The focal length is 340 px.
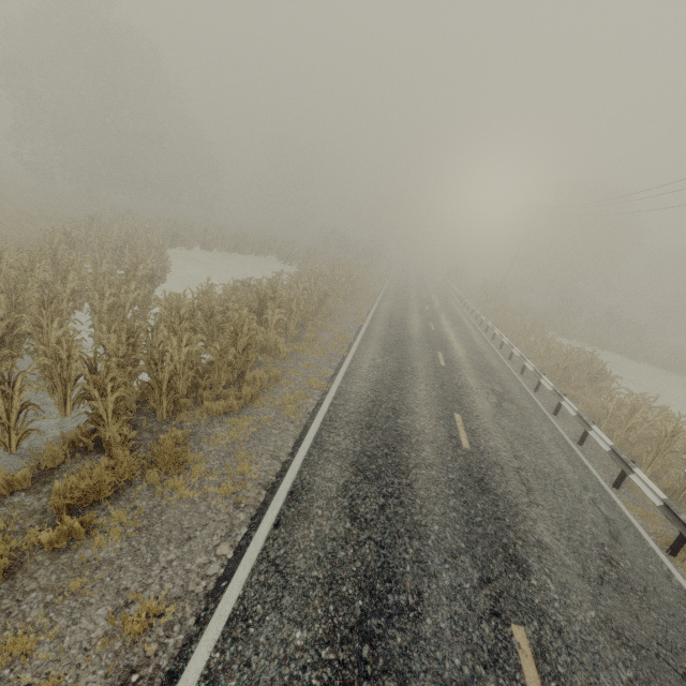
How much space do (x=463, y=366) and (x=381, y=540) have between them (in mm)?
10477

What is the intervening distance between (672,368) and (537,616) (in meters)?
33.3

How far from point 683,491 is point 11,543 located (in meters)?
13.7

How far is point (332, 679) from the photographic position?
3.56 metres

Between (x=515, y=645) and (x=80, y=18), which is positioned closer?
(x=515, y=645)

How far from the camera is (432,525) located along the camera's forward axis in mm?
5793

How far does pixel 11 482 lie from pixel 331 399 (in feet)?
20.5

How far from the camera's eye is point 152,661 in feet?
11.5

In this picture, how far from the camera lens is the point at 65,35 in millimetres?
27125

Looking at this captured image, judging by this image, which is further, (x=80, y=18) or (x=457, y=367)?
(x=80, y=18)

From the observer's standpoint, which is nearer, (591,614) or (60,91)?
(591,614)

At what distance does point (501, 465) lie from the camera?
8.02 meters

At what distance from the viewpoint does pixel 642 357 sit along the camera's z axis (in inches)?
1110

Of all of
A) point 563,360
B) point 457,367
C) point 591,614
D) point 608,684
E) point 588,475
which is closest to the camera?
point 608,684

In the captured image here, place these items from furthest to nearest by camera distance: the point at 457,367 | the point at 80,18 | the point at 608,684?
the point at 80,18 > the point at 457,367 > the point at 608,684

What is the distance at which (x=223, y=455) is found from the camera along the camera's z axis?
656 centimetres

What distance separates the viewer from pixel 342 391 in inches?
387

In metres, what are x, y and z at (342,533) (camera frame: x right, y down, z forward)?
(-0.01, 2.93, 5.28)

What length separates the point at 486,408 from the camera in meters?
10.9

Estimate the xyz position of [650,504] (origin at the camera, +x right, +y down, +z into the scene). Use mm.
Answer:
(7659, 4023, 8555)
